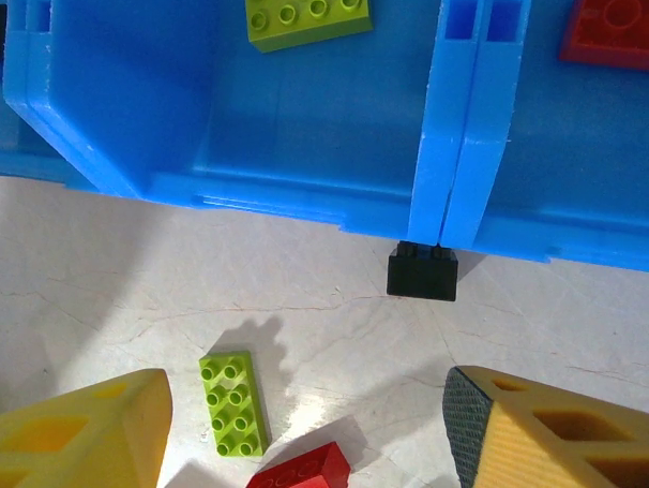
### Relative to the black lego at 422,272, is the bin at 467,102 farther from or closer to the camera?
closer

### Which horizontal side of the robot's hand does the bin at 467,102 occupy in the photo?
right

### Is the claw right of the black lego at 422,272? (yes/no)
no

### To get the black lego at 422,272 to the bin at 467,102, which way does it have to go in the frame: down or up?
up

